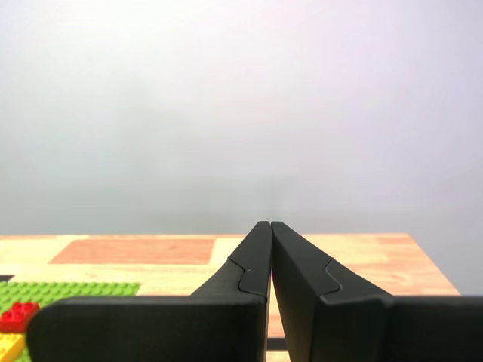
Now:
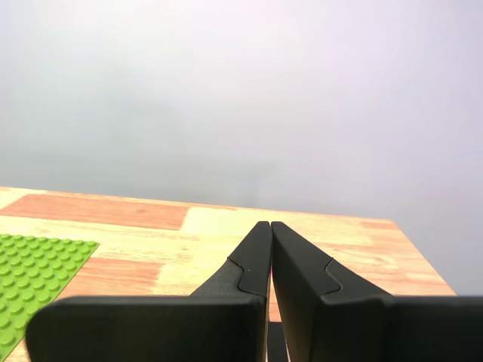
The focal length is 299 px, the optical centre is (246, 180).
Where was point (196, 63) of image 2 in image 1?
[208, 94]
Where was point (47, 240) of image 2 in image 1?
[96, 284]
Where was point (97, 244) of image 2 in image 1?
[139, 285]
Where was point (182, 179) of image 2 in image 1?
[205, 201]
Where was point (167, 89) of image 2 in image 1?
[184, 120]
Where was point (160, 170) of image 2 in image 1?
[184, 196]
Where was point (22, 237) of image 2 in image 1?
[75, 284]
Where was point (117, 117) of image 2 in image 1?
[140, 151]
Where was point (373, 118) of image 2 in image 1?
[385, 124]
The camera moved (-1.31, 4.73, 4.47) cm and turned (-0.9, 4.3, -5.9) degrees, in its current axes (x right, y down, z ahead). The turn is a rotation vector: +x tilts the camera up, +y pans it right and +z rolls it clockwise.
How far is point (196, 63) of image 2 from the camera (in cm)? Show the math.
Match in image 1: (208, 94)
Lens distortion: small
With the camera's turn undone = (208, 94) rotated by (0.9, -4.3, 5.9) degrees = (194, 83)
Disparity in y = 83 - 63 = 20 px
Pixels from centre = 83 - 180 = -97 px
Depth = (focal length · move down - pixels from centre · move ahead) / disparity = (299 · 4.73 - (-97) · 4.47) / 20 = (1414.27 - (-433.59)) / 20 = 1847.86 / 20 = 92.4 cm
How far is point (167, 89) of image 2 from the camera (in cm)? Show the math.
Match in image 1: (184, 120)
Lens distortion: small
With the camera's turn undone = (184, 120) rotated by (0.9, -4.3, 5.9) degrees = (167, 107)
Disparity in y = 107 - 89 = 18 px
Pixels from centre = 107 - 180 = -73 px
Depth = (focal length · move down - pixels from centre · move ahead) / disparity = (299 · 4.73 - (-73) · 4.47) / 18 = (1414.27 - (-326.31)) / 18 = 1740.58 / 18 = 96.7 cm
